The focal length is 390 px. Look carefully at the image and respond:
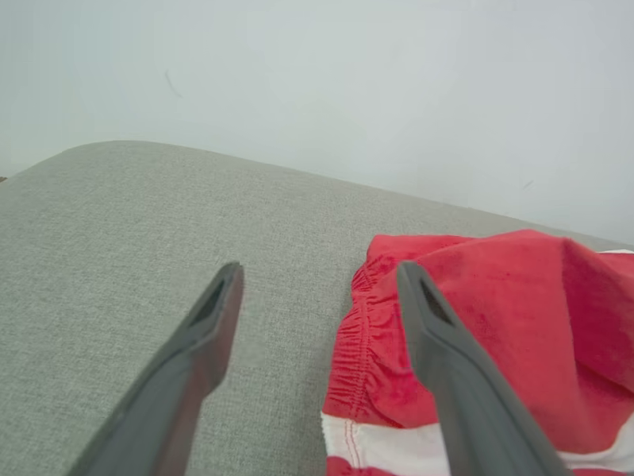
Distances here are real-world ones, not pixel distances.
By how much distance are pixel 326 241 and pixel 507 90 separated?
0.42 m

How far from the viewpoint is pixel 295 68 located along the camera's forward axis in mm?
557

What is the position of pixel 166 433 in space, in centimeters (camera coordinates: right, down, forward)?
(-2.6, 3.3, 6.2)

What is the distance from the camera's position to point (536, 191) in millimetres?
622

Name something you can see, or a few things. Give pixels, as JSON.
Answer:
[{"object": "shorts", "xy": [521, 334]}]

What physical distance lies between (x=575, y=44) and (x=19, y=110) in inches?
32.81

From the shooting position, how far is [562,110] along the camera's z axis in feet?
1.85

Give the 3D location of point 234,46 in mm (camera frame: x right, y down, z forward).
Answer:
(-116, -268, 548)

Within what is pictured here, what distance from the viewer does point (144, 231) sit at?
278 mm

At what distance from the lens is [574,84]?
54.6 centimetres

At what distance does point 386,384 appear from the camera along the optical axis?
16.3 cm

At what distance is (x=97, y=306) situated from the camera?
0.21 m

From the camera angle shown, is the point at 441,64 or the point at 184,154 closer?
the point at 184,154

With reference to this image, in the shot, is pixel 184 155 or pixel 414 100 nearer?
pixel 184 155

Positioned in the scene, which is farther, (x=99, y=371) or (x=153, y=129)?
(x=153, y=129)

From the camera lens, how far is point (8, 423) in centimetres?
15.5

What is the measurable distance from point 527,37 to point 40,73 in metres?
0.71

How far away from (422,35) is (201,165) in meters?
0.35
